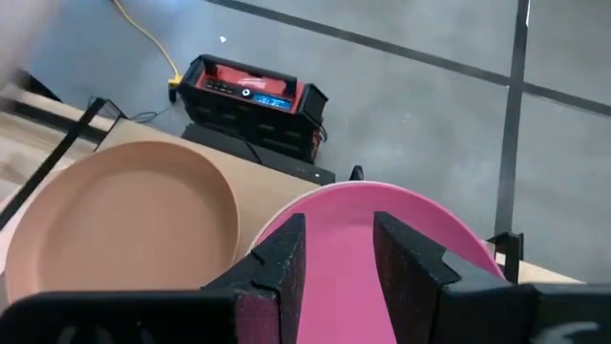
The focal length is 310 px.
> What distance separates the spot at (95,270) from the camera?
10.5 in.
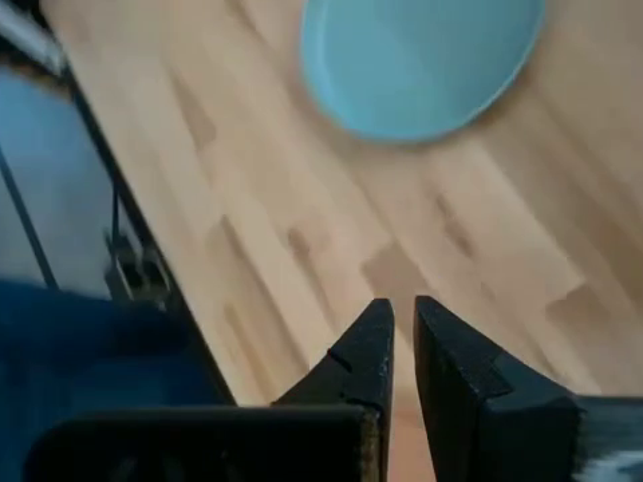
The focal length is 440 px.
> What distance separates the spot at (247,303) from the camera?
16.4 in.
